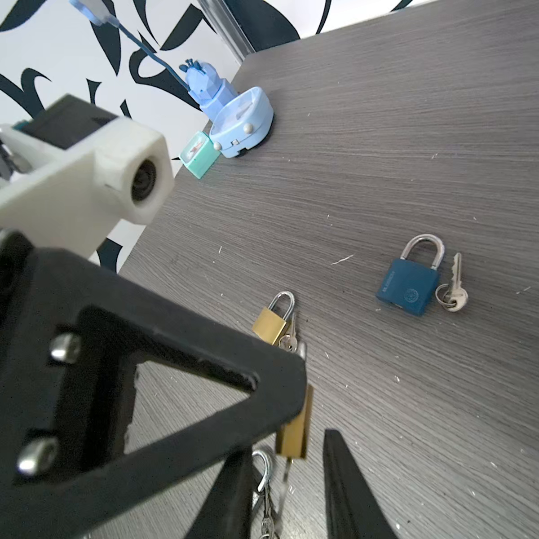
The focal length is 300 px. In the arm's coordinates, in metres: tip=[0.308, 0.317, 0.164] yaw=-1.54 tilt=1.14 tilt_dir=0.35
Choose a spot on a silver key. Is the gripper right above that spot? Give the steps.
Silver key: pixel (454, 300)
Where the gripper would land: (286, 444)
Error right in the picture ≈ 0.052 m
Error up in the picture ≈ 0.093 m
Picture right, in the arm's axes = (cos(yaw), sin(yaw)) = (cos(-1.54), sin(-1.54)) = (0.031, -1.000)
Picture up, in the arm's axes = (-sin(yaw), cos(yaw)) = (1.000, 0.031)
Move = error right * picture right + error up * picture up = 0.052 * (0.031, -1.000) + 0.093 * (1.000, 0.031) = (0.095, -0.049) m
New position = tip + move = (0.308, 0.317) + (0.095, -0.049) = (0.403, 0.268) m
Length of the move = sqrt(0.095^2 + (-0.049)^2) = 0.107 m
Lined up (within 0.02 m)? 0.107 >= 0.02, so no
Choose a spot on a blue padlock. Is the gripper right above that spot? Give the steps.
Blue padlock: pixel (409, 285)
Where the gripper would land: (286, 444)
Error right in the picture ≈ 0.025 m
Error up in the picture ≈ 0.108 m
Picture right, in the arm's axes = (cos(yaw), sin(yaw)) = (cos(-1.54), sin(-1.54)) = (0.031, -1.000)
Picture up, in the arm's axes = (-sin(yaw), cos(yaw)) = (1.000, 0.031)
Move = error right * picture right + error up * picture up = 0.025 * (0.031, -1.000) + 0.108 * (1.000, 0.031) = (0.109, -0.022) m
New position = tip + move = (0.308, 0.317) + (0.109, -0.022) = (0.417, 0.295) m
Length of the move = sqrt(0.109^2 + (-0.022)^2) = 0.111 m
Lined up (within 0.02 m)? 0.111 >= 0.02, so no
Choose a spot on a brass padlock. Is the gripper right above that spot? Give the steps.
Brass padlock: pixel (271, 324)
Where the gripper would land: (286, 444)
Error right in the picture ≈ -0.109 m
Error up in the picture ≈ 0.112 m
Picture right, in the arm's axes = (cos(yaw), sin(yaw)) = (cos(-1.54), sin(-1.54)) = (0.031, -1.000)
Picture up, in the arm's axes = (-sin(yaw), cos(yaw)) = (1.000, 0.031)
Move = error right * picture right + error up * picture up = -0.109 * (0.031, -1.000) + 0.112 * (1.000, 0.031) = (0.109, 0.112) m
New position = tip + move = (0.308, 0.317) + (0.109, 0.112) = (0.417, 0.429) m
Length of the move = sqrt(0.109^2 + 0.112^2) = 0.156 m
Lined up (within 0.02 m)? 0.156 >= 0.02, so no
